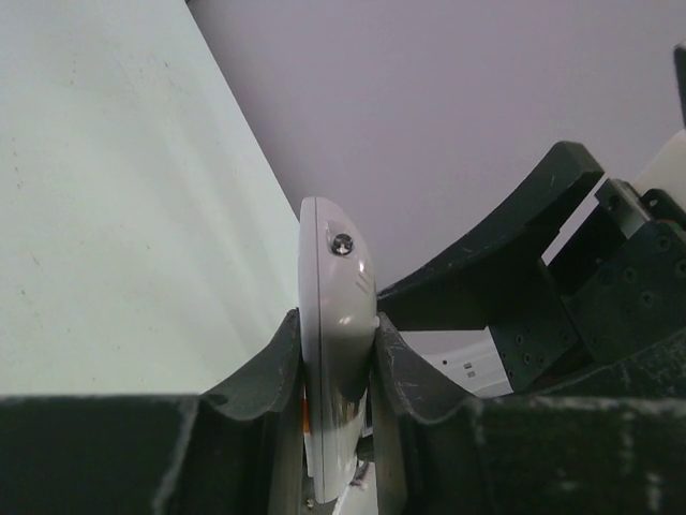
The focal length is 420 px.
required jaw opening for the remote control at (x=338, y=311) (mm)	19
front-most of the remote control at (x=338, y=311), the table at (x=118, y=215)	remote control
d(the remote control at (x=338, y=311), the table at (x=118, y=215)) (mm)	384
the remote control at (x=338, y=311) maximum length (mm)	86
